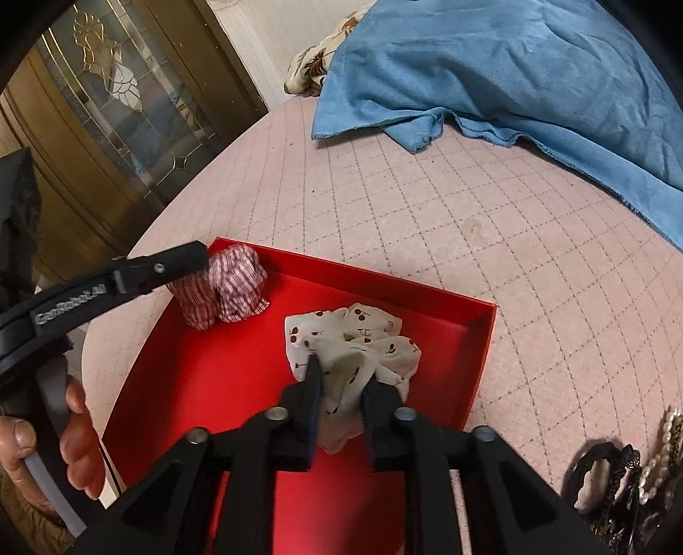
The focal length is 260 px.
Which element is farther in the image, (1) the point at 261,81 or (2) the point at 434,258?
(1) the point at 261,81

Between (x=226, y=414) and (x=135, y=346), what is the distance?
7.12 inches

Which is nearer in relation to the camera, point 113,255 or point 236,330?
point 236,330

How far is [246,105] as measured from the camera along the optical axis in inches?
30.24

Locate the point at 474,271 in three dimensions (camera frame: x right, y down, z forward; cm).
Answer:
(10.2, -1.8, 17.4)

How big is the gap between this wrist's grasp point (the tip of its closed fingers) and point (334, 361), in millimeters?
14

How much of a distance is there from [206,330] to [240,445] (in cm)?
17.4

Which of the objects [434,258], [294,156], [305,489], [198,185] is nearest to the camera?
[305,489]

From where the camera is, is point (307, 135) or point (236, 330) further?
point (307, 135)

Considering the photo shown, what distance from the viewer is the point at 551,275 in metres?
0.150

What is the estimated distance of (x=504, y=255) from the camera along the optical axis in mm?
172

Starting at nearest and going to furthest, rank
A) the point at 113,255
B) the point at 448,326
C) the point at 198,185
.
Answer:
the point at 448,326 → the point at 198,185 → the point at 113,255

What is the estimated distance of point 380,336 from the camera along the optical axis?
136mm

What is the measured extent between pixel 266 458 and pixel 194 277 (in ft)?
0.464

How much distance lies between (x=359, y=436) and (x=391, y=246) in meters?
0.145

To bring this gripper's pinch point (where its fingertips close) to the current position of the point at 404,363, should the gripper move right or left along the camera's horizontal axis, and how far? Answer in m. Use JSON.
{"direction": "right", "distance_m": 0.033}

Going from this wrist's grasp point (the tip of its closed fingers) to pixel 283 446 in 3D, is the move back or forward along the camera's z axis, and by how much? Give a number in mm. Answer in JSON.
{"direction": "back", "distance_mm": 61}

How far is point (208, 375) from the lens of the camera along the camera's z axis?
0.188 meters

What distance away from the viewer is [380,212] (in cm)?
23.2

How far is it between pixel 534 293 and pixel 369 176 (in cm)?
20.4

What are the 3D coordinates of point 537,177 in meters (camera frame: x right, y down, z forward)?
(0.217, -0.127, 0.200)

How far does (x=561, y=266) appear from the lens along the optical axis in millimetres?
149

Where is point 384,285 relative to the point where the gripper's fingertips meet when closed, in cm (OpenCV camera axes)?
(2.8, -4.3, 3.1)

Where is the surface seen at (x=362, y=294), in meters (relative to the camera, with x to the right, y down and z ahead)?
(0.018, -0.001, 0.181)

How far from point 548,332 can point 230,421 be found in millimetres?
230

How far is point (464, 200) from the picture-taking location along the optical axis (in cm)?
21.2

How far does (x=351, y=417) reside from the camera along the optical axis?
0.112 metres
